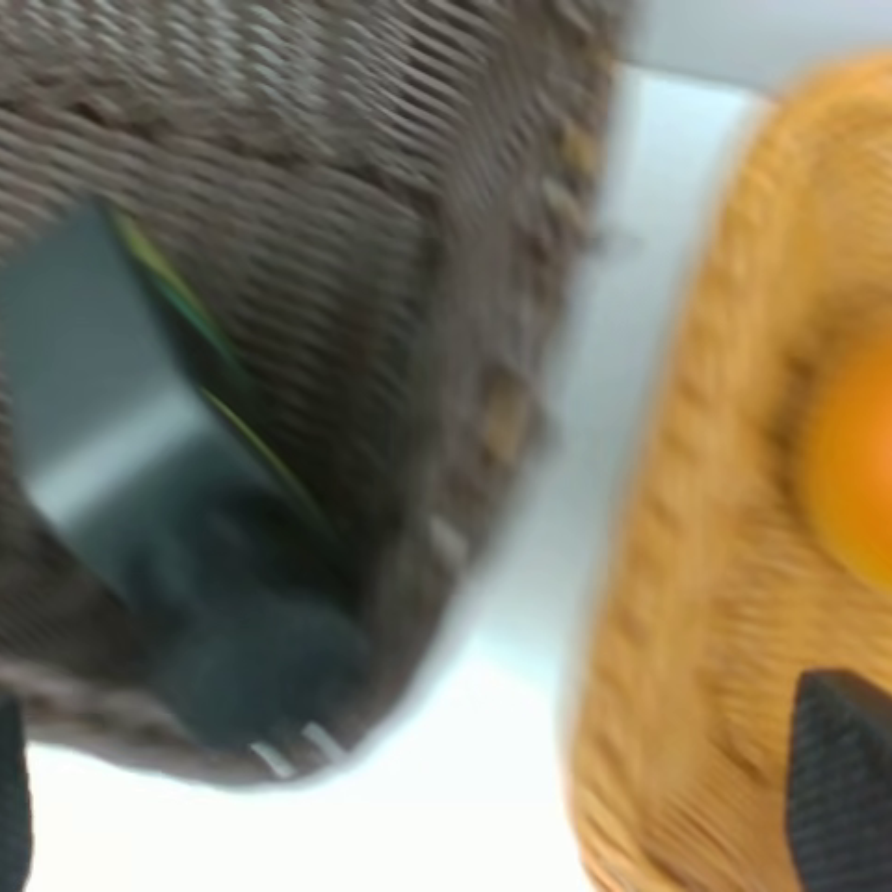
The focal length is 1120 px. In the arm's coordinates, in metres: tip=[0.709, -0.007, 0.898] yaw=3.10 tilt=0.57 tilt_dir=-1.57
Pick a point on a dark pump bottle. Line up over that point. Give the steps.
Dark pump bottle: at (145, 484)
Where the gripper would land: (409, 705)
Gap right in the picture ≈ -0.050 m
Gap up in the picture ≈ 0.042 m
Picture right, in the arm's axes = (cos(yaw), sin(yaw)) = (cos(3.10), sin(3.10)) = (-0.999, 0.042)
Picture up, in the arm's axes = (-sin(yaw), cos(yaw)) = (-0.042, -0.999)
Move = gap right × picture right + gap up × picture up = -0.050 × (-0.999, 0.042) + 0.042 × (-0.042, -0.999) = (0.048, -0.044) m
New position = tip + move = (0.709, -0.007) + (0.048, -0.044) = (0.757, -0.051) m
Length of the move = √(0.048² + (-0.044)²) = 0.065 m
Lined up before moving (within 0.02 m)? 0.065 ≥ 0.02, so no
